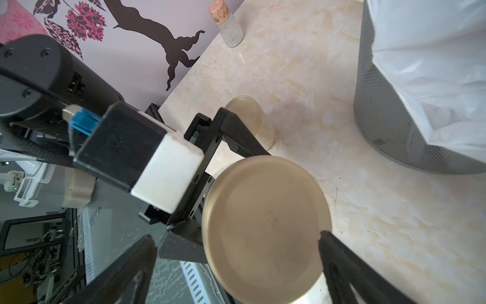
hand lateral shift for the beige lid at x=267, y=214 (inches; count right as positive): 0.7
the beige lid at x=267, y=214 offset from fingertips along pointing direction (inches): 0.5
